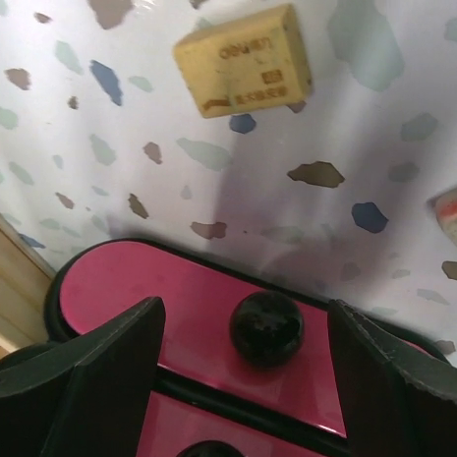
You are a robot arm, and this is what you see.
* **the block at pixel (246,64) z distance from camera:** 4 inches.
